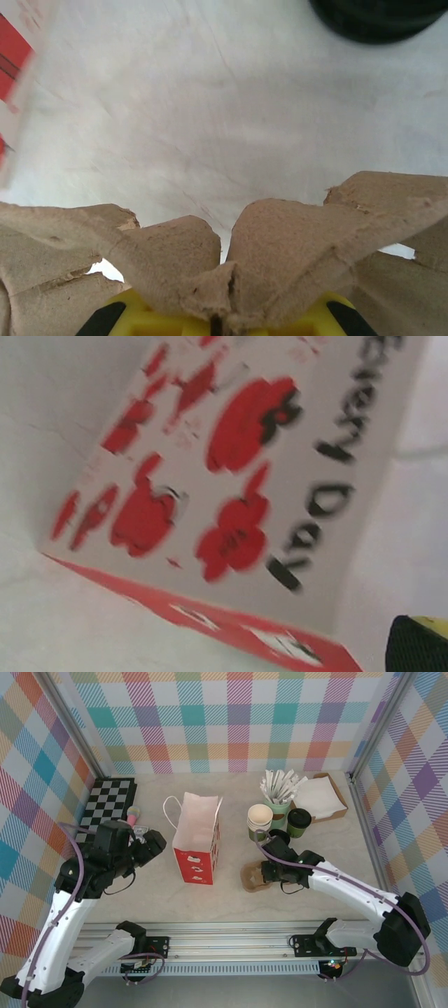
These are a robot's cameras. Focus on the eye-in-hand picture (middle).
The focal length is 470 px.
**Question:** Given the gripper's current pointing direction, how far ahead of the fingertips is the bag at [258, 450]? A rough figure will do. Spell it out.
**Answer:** Twelve centimetres

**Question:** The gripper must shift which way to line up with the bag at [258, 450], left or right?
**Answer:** Right

